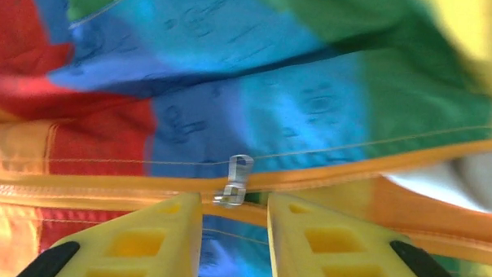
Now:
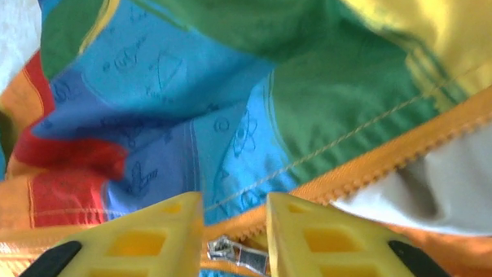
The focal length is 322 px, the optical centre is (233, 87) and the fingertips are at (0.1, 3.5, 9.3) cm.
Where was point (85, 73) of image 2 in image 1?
[136, 25]
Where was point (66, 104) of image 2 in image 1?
[106, 56]
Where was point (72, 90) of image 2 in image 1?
[109, 39]
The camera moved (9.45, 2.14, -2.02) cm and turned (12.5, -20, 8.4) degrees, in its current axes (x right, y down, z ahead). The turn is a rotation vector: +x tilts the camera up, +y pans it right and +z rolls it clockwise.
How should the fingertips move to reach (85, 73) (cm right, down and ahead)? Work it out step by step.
In image 1: (136, 25)
Lens distortion: small
Without the rotation = (136, 25) rotated by (-12.5, 20, -8.4) degrees = (249, 103)
Shift in x = 249 − 85 = 164 px
Pixels from centre = 249 − 233 = 16 px
Depth = (focal length × move right − pixels from centre × move ahead) ÷ shift = (322 × 9.45 − 16 × (-2.02)) ÷ 164 = (3042.9 − (-32.32)) ÷ 164 = 3075.22 ÷ 164 = 18.8 cm
Right of the camera = (x − centre x) × depth ÷ focal length = (85 − 233) × 18.8 ÷ 322 = -8.6 cm
Down from the camera = (y − centre y) × depth ÷ focal length = (73 − 87) × 18.8 ÷ 322 = -0.8 cm
From the fingertips = (right, down, depth) − fingertips = (-8.6, -0.8, 18.8) − (0.1, 3.5, 9.3) = (-8.7, -4.3, 9.5) cm
Between the fingers? no
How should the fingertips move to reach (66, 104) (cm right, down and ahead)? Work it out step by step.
In image 1: (106, 56)
Lens distortion: small
Without the rotation = (106, 56) rotated by (-12.5, 20, -8.4) degrees = (226, 136)
Shift in x = 226 − 66 = 160 px
Pixels from centre = 226 − 233 = -7 px
Depth = (focal length × move right − pixels from centre × move ahead) ÷ shift = (322 × 9.45 − (-7) × (-2.02)) ÷ 160 = (3042.9 − 14.14) ÷ 160 = 3028.76 ÷ 160 = 18.9 cm
Right of the camera = (x − centre x) × depth ÷ focal length = (66 − 233) × 18.9 ÷ 322 = -9.8 cm
Down from the camera = (y − centre y) × depth ÷ focal length = (104 − 87) × 18.9 ÷ 322 = 1.0 cm
From the fingertips = (right, down, depth) − fingertips = (-9.8, 1.0, 18.9) − (0.1, 3.5, 9.3) = (-9.9, -2.5, 9.6) cm
Between the fingers? no
